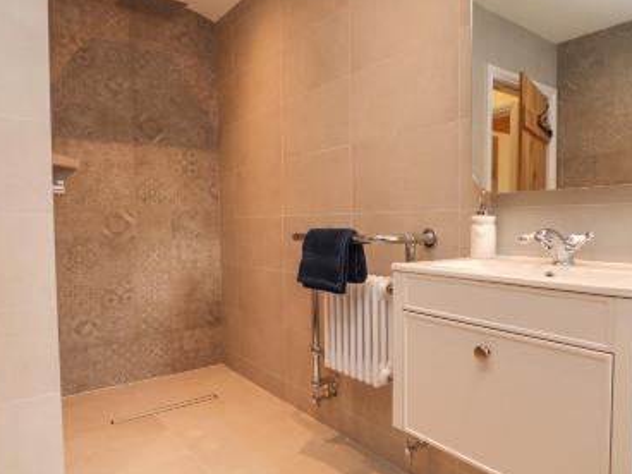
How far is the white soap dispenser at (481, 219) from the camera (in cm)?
135.7
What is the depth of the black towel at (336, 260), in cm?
162.3
